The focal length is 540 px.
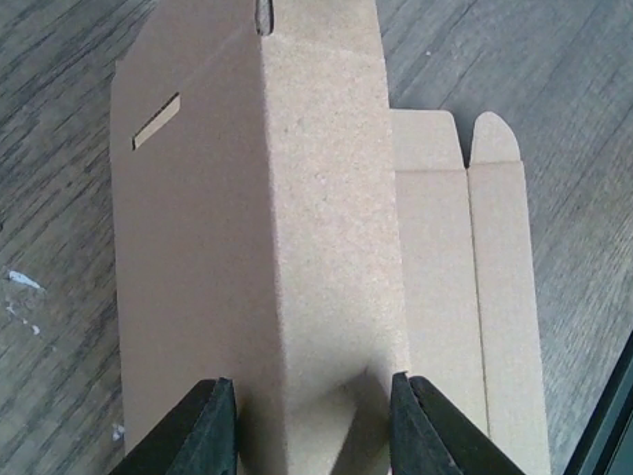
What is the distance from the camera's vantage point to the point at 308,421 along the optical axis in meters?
0.085

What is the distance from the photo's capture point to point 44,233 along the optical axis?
18.9 centimetres

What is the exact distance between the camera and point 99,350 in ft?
0.639

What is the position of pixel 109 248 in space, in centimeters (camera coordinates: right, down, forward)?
(-7.6, 0.4, 19.8)

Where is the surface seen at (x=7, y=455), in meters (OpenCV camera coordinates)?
(-0.104, 0.073, 0.181)

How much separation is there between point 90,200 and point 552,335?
0.236 m

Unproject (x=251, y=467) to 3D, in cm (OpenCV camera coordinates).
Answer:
(-1.1, 3.9, 9.3)

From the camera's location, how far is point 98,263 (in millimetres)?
196

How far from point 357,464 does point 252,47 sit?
0.070 metres

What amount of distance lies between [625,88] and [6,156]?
1.086 feet

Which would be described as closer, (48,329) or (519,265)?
(48,329)

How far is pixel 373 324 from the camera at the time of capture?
9.2cm

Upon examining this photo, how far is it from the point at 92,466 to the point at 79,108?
0.423 feet

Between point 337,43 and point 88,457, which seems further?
point 88,457

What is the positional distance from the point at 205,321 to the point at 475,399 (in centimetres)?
18.9

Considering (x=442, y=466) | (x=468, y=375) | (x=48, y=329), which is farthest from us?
(x=468, y=375)

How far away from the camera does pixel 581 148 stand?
0.994ft

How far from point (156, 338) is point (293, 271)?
0.079 m

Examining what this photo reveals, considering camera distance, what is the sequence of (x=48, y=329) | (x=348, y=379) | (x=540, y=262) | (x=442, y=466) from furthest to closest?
(x=540, y=262), (x=48, y=329), (x=348, y=379), (x=442, y=466)

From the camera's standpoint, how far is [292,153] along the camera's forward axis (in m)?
0.086

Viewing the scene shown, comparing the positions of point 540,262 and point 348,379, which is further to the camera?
point 540,262

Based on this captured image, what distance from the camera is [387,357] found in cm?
9.3

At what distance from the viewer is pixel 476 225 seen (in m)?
0.268
